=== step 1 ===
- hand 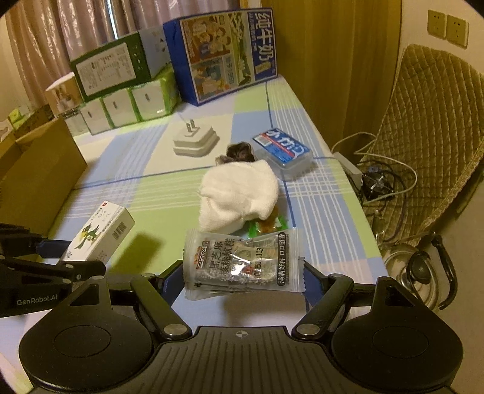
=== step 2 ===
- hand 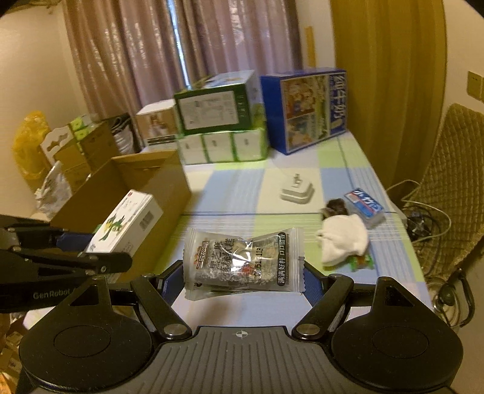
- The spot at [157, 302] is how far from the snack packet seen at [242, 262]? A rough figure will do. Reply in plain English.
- They're about 66 mm apart.
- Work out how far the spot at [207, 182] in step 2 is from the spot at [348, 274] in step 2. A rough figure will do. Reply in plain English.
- Roughly 413 mm.
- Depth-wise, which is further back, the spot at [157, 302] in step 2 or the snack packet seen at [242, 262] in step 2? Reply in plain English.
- The snack packet seen at [242, 262] in step 2, by depth.
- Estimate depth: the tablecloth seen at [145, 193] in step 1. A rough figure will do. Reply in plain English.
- 320 mm from the camera.
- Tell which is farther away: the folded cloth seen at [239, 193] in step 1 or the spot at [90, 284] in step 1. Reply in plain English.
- The folded cloth seen at [239, 193] in step 1, it's more distant.
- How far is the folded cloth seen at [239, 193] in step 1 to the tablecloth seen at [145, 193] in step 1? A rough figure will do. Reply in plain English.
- About 165 mm, straight-line.
